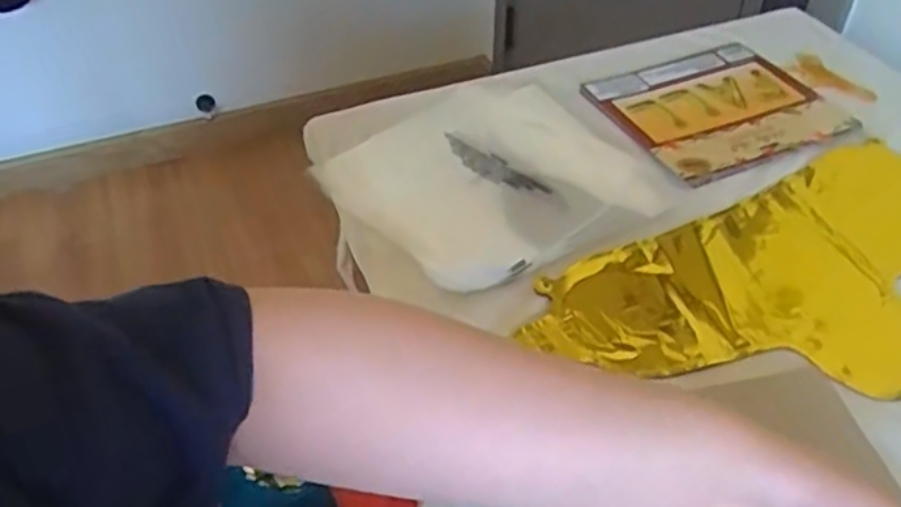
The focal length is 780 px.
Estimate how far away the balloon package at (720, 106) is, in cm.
71.8
